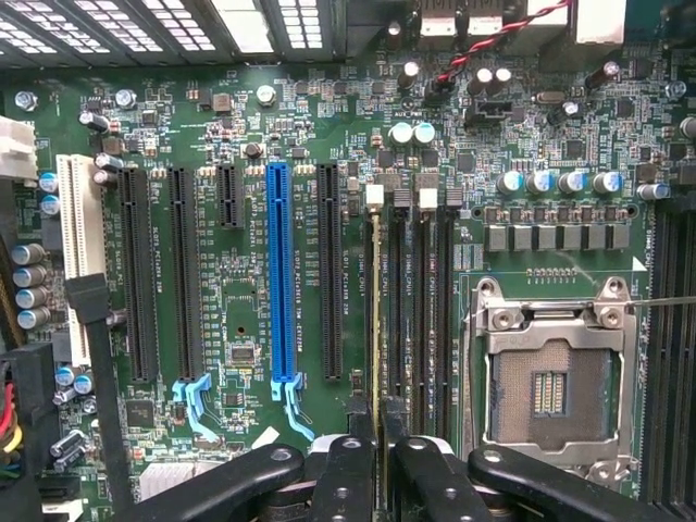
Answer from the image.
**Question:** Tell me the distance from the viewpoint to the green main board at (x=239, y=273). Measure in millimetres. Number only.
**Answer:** 186

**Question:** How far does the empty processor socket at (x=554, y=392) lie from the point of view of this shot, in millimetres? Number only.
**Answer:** 188

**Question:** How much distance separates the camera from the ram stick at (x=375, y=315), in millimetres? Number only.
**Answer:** 180

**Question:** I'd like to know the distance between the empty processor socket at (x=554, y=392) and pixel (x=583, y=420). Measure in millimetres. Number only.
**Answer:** 19

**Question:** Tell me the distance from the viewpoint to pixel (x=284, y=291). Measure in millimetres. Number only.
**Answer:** 177

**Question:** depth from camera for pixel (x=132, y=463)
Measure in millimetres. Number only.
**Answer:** 194

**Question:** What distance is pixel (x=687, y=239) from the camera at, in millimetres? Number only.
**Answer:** 182

